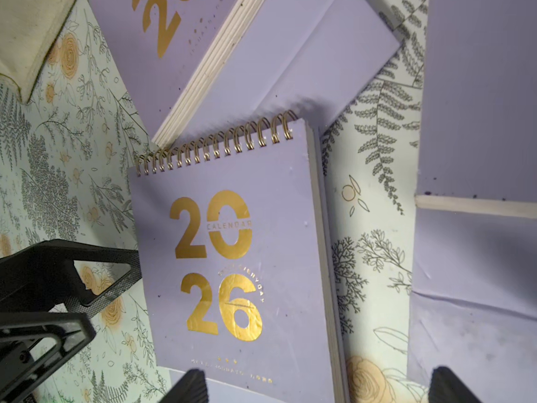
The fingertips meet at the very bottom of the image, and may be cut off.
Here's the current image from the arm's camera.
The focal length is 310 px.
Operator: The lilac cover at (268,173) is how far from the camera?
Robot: 15.8 centimetres
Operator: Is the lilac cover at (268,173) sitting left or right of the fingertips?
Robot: Left
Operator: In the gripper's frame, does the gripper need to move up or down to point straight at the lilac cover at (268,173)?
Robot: Up
